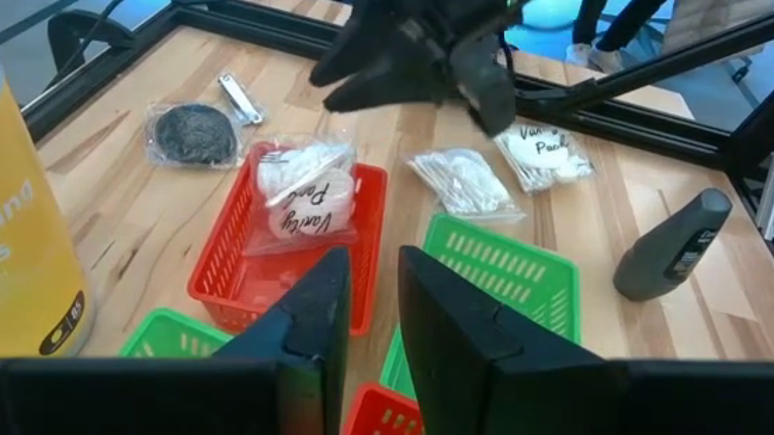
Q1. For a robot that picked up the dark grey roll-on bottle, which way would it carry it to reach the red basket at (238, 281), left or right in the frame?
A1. left

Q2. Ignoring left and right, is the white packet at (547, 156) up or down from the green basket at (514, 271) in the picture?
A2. up

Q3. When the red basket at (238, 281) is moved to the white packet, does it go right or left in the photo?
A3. right

